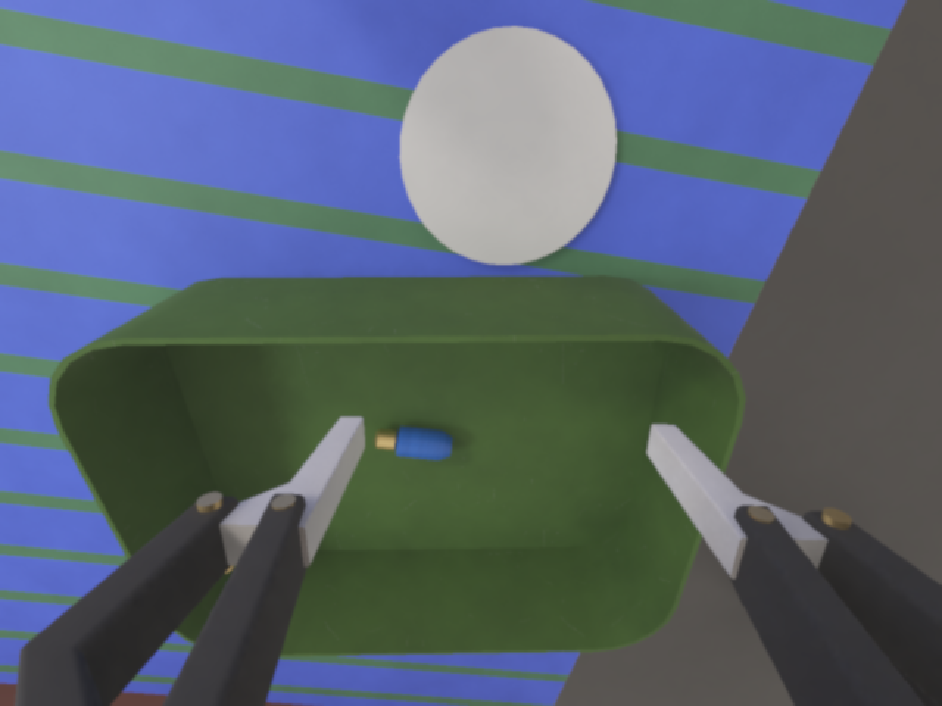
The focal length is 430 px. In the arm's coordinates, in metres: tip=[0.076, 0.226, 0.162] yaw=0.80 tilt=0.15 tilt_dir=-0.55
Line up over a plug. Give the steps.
Plug: at (415, 443)
Spot straight below the gripper: (487, 299)
Error right in the picture ~ -0.040 m
Error up in the picture ~ -0.085 m
Picture right, in the arm's axes = (cos(yaw), sin(yaw)) = (cos(0.80), sin(0.80)) = (0.697, 0.717)
Picture up, in the arm's axes = (-sin(yaw), cos(yaw)) = (-0.717, 0.697)
Move = error right * picture right + error up * picture up = -0.040 * (0.697, 0.717) + (-0.085) * (-0.717, 0.697) = (0.033, -0.088) m
Goal = tip + move = (0.076, 0.226) + (0.033, -0.088) = (0.109, 0.138) m
Length of the move = sqrt(0.033**2 + (-0.088)**2) = 0.094 m
Lined up before the move (within 0.02 m)? 0.094 >= 0.02, so no
